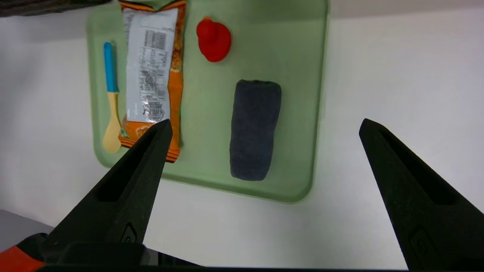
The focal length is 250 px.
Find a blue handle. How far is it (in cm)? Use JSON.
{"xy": [108, 48], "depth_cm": 38.3}
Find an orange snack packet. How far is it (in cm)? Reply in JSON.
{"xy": [133, 129], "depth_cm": 34.3}
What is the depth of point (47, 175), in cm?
51.7
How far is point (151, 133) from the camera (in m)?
0.10
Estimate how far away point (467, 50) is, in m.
0.24
